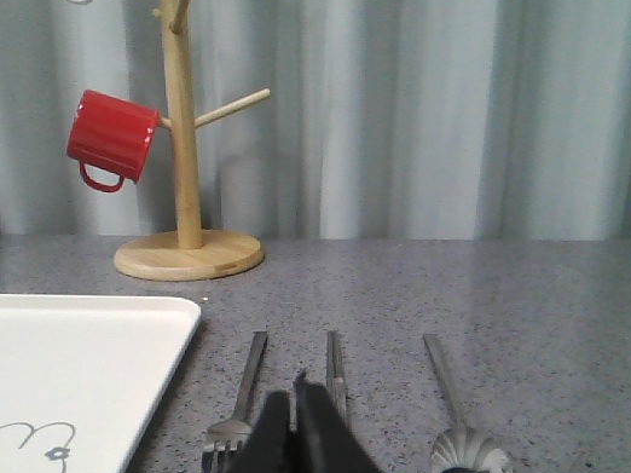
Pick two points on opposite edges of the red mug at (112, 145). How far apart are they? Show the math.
Actual span ≈ 6.8 cm
Endpoints: (71, 132), (147, 156)
Apparent span = √((147 − 71)² + (156 − 132)²) = 80 px
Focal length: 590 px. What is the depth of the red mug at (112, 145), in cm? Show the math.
Distance from the camera = focal length × actual span ÷ apparent span = 590 × 6.8 ÷ 80 = 50.1 cm
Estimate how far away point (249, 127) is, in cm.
65.1
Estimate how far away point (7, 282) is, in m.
0.546
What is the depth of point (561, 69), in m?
0.616
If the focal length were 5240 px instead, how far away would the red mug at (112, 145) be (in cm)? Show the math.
Distance from the camera = focal length × actual span ÷ apparent span = 5240 × 6.8 ÷ 80 = 445.4 cm
